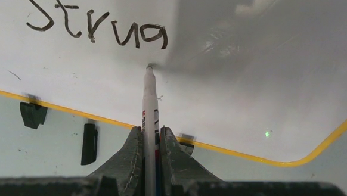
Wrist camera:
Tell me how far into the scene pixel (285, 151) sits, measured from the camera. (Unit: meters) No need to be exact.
approx. 0.22 meters
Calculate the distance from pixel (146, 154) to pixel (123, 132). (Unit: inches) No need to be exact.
approx. 7 inches
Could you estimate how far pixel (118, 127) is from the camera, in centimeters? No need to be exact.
approx. 26 centimeters
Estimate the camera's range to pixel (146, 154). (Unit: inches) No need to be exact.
approx. 4 inches
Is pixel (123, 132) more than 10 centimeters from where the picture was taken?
yes
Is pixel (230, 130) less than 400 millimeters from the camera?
yes
